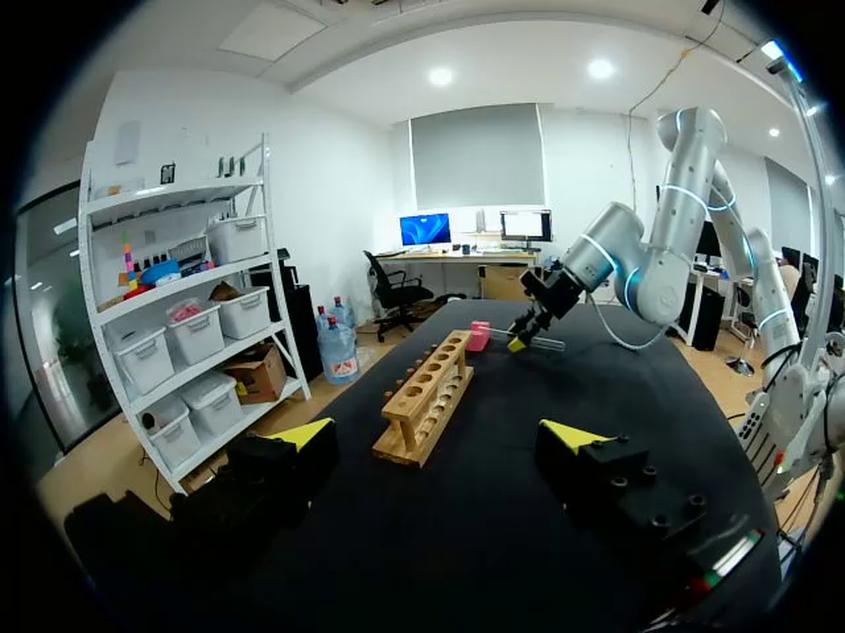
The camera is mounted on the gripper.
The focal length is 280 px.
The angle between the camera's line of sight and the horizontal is 18°.
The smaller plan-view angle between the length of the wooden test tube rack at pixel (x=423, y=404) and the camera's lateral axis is 65°.
